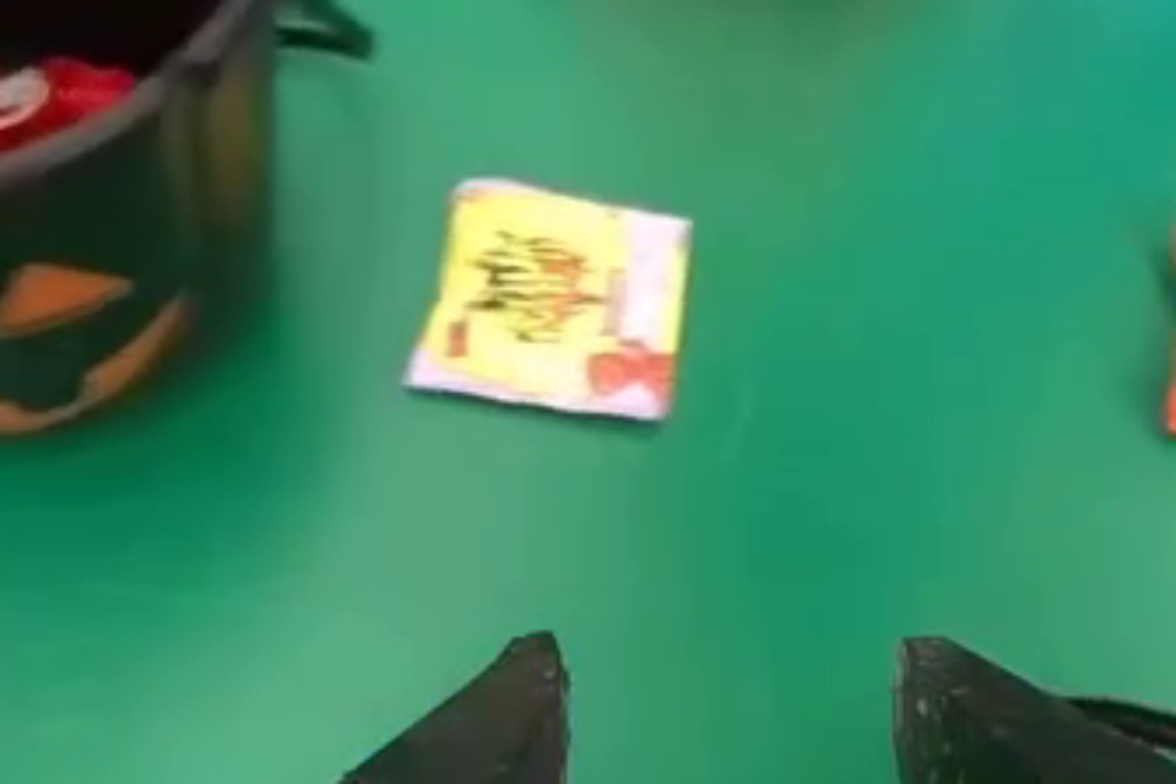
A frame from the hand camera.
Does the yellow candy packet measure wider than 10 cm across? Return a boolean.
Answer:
False
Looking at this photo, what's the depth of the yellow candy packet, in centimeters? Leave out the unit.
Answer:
37.0
